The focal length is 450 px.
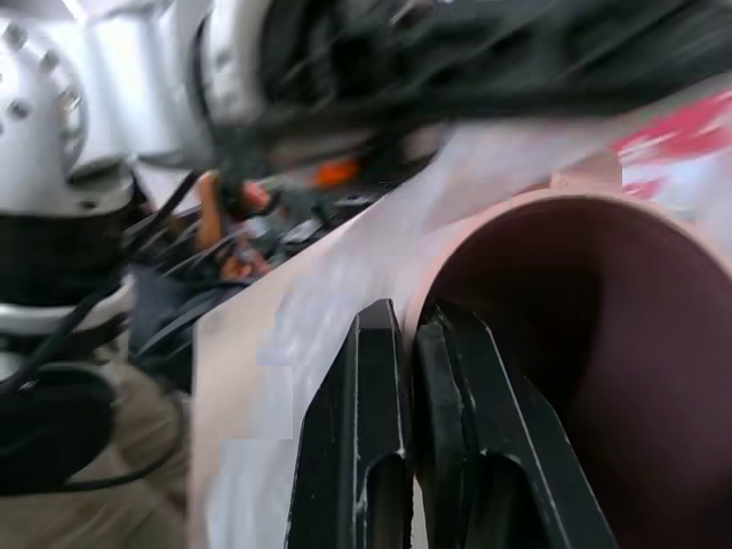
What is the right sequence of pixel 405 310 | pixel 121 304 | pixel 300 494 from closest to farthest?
pixel 300 494
pixel 405 310
pixel 121 304

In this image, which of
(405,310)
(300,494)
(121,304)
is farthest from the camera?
(121,304)

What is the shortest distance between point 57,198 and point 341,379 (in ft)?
0.483

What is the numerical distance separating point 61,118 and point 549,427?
164 mm

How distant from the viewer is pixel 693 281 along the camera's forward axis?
8.1 cm

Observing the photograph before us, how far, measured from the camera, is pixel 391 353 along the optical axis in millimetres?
69

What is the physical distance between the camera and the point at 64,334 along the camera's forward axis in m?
0.211

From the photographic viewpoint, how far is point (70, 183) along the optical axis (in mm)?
161

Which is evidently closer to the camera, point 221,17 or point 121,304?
point 221,17

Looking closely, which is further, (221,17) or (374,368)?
(221,17)

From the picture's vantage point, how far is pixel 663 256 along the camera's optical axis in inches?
3.29

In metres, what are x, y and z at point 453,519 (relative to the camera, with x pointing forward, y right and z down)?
(0.061, 0.013, 0.033)

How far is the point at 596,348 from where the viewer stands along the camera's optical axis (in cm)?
11.7

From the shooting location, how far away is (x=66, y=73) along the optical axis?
0.141 meters

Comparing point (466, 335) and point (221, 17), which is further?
point (221, 17)

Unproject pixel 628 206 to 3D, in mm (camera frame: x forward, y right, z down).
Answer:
(77, 46, -12)

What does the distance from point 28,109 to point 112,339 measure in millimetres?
142

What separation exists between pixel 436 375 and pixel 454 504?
17 mm

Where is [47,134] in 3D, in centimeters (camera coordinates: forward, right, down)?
(14.4, -10.1, -4.5)

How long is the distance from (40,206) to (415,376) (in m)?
0.154

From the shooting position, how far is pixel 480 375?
6.4 centimetres

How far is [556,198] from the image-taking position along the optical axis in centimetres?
7.5
